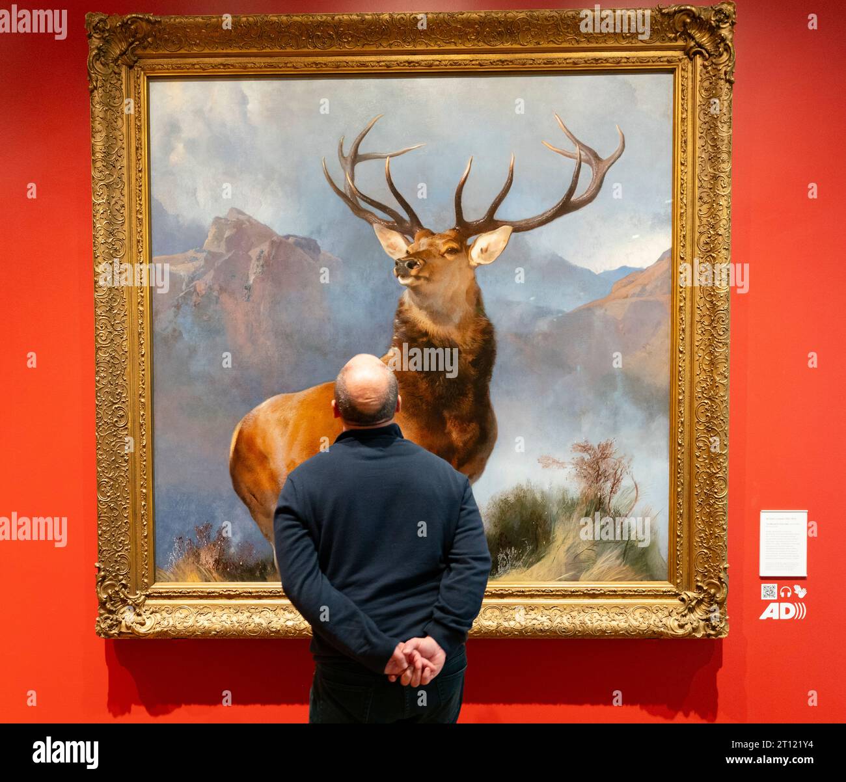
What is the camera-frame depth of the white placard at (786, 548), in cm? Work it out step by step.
Edge pixels: (783, 510), (783, 578)
Actual span parallel to the image plane ~ 24.3 cm
Apparent span = 578 - 510 = 68 px
Focal length ~ 660 px
Distance = focal length * actual span / apparent span = 660 * 24.3 / 68 = 235.9 cm
